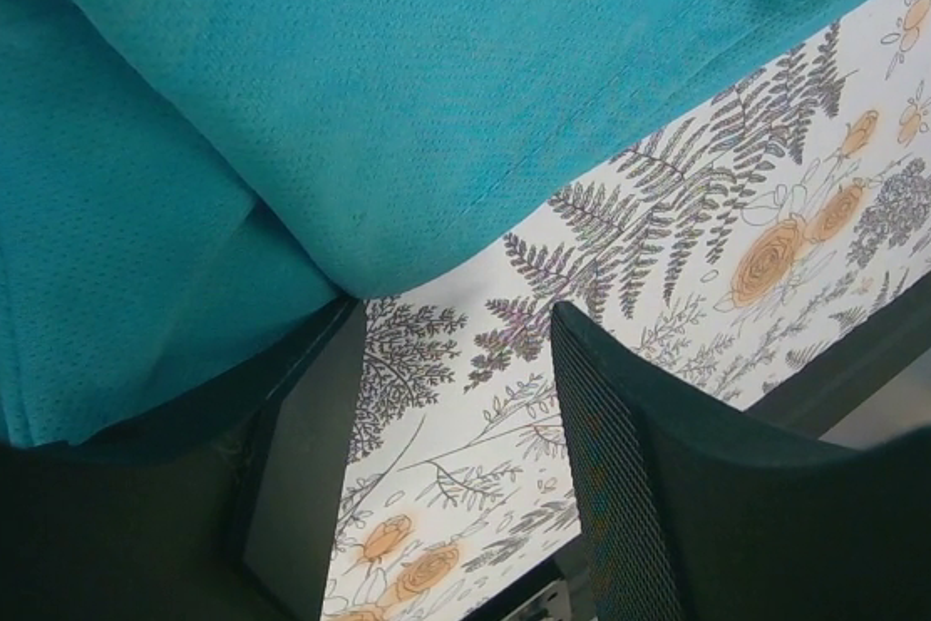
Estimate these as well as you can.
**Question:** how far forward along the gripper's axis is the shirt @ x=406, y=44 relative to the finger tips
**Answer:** 0.3 inches

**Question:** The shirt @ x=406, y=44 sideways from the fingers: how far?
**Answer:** left 0.3 inches

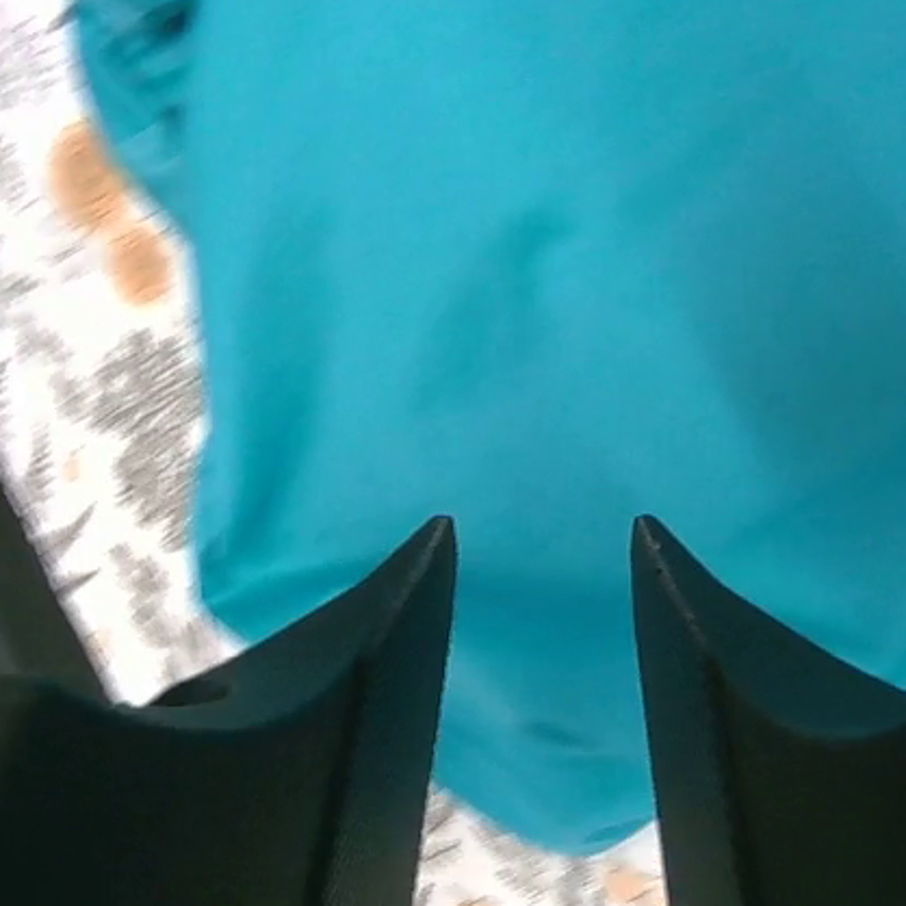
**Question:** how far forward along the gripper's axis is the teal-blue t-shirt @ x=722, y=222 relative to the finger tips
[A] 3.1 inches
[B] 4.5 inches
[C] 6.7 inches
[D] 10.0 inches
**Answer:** [B] 4.5 inches

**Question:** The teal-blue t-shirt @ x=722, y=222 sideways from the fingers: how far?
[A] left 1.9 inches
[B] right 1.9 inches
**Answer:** [B] right 1.9 inches

